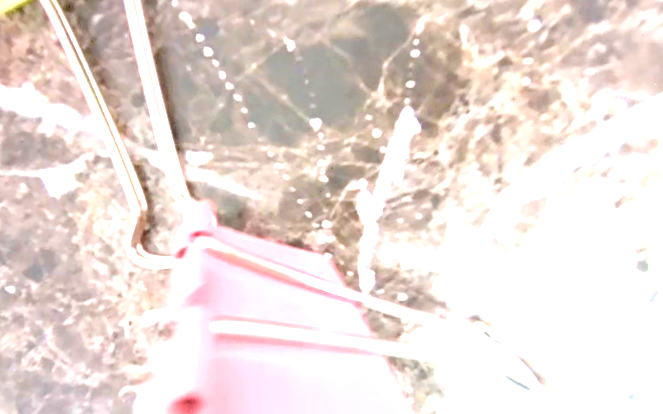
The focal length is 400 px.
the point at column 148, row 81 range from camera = 4 inches
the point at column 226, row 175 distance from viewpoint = 4 inches
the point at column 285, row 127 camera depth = 4 inches
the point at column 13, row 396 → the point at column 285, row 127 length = 4 inches
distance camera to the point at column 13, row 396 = 4 inches
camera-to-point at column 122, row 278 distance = 4 inches
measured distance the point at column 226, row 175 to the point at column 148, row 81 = 1 inch
